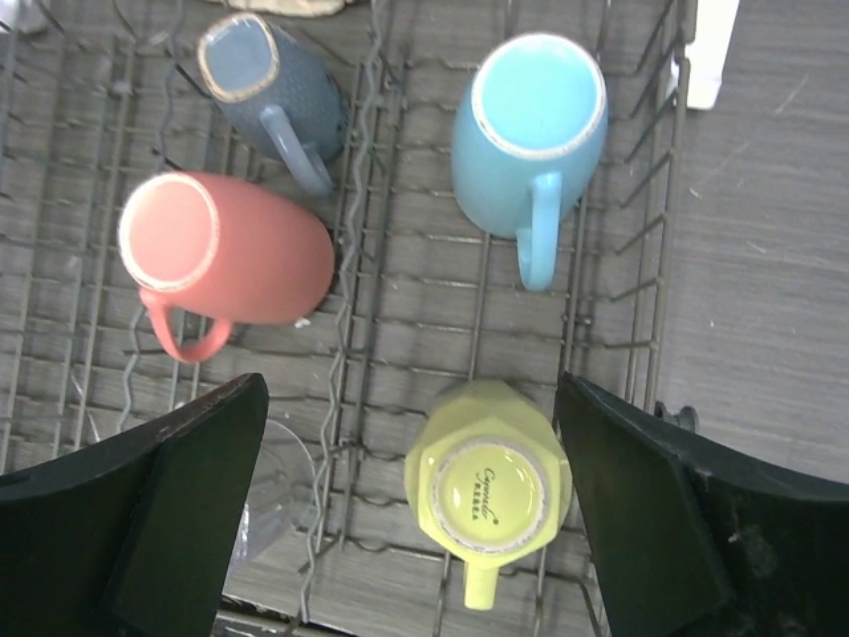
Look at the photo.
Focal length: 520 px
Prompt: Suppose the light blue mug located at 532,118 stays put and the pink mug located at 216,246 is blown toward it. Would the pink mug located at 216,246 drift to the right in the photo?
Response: Yes.

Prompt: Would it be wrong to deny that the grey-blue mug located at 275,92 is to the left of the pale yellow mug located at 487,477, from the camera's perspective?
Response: Yes.

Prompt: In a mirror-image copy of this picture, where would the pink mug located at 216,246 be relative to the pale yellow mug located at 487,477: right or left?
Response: Right.

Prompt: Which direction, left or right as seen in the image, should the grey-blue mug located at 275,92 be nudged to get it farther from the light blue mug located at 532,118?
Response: Left.

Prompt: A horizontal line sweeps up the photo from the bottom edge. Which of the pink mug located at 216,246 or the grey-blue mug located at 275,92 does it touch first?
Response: The pink mug.

